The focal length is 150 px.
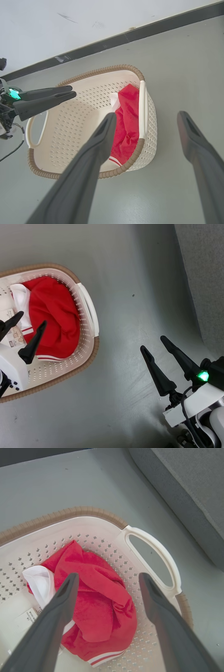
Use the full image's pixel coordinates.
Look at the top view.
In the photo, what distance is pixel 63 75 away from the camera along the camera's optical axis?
72.7 cm

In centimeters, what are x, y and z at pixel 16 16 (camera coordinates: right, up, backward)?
(-32.6, 32.9, -56.5)

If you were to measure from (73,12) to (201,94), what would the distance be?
0.474m

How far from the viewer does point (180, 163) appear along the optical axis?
332 millimetres

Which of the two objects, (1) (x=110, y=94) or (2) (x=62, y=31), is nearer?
(1) (x=110, y=94)

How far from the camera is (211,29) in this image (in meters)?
0.413

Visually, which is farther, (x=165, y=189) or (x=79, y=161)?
(x=165, y=189)

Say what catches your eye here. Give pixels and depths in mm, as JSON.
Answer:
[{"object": "basket", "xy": [88, 124], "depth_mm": 516}, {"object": "dark baseboard", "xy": [156, 29], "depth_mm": 509}]

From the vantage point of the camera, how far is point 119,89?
0.411 metres

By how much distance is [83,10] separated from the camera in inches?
19.64

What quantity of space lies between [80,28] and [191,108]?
47.2 centimetres

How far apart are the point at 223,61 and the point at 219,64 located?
0.013 m

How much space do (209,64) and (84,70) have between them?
468mm

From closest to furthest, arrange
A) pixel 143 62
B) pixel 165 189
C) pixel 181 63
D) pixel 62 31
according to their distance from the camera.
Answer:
1. pixel 165 189
2. pixel 181 63
3. pixel 143 62
4. pixel 62 31

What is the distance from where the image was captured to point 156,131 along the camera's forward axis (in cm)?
35.3

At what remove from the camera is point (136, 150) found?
0.243 m

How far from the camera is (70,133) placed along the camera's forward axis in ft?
1.545

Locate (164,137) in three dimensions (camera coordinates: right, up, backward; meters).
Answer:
(0.132, -0.065, -0.375)
